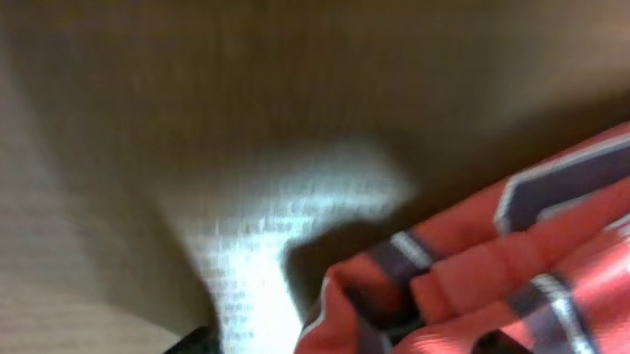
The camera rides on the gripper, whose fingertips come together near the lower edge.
### Should the hand be moved left or right to match up with the fabric @ (x=592, y=258)?
right

### in gripper frame, up/down to the fabric @ (x=592, y=258) in mm? Use signs: + is down.
-25

